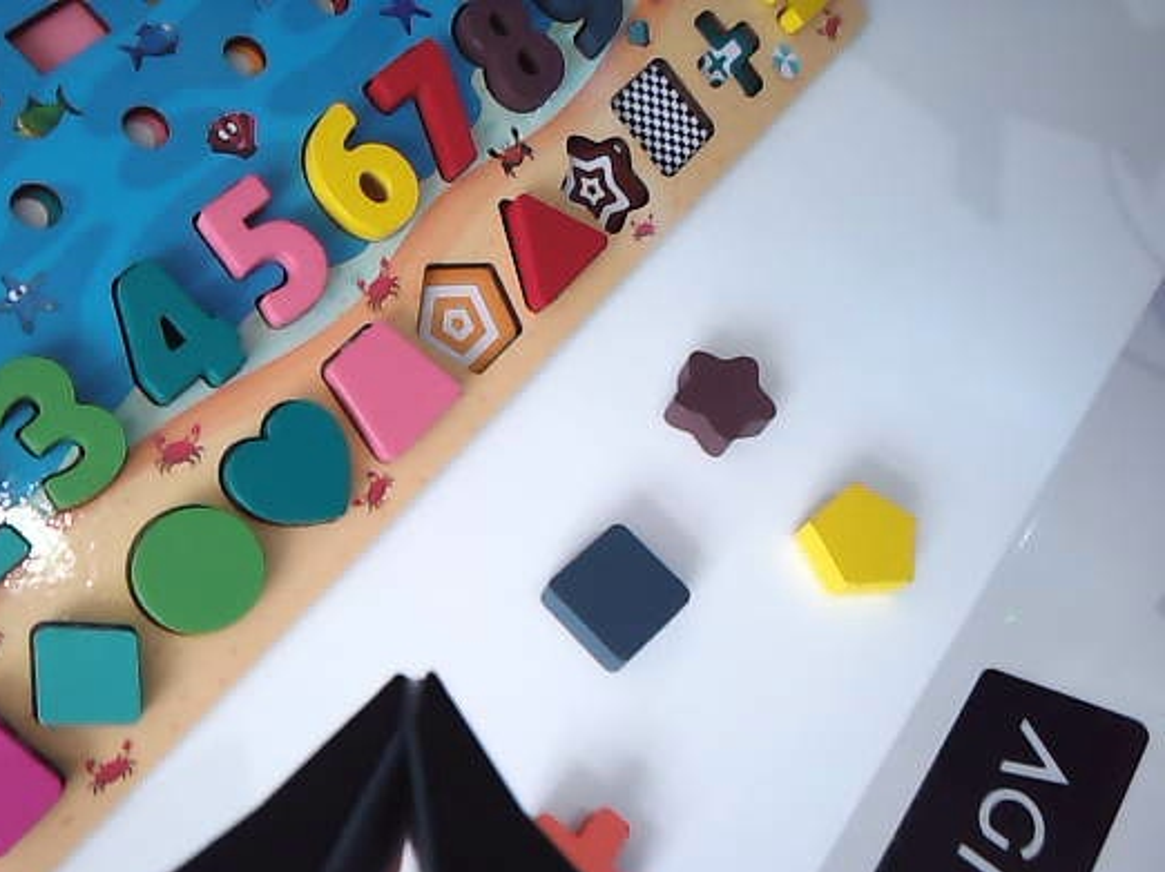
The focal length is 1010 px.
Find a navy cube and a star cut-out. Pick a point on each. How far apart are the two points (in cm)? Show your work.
Navy cube: at (617, 592), depth ≈ 29.1 cm
Star cut-out: at (721, 402), depth ≈ 31.7 cm
Offset in the image plane ≈ 6.8 cm
Depth offset = 31.7 − 29.1 = 2.6 cm
Straight-line distance = √(offset in the image plane² + depth offset²) = √(6.8² + 2.6²) = 7.3 cm
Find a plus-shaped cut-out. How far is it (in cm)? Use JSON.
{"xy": [730, 45], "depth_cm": 36.8}
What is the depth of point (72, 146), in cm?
26.7
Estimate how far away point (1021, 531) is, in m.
0.367
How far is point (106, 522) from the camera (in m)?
0.261
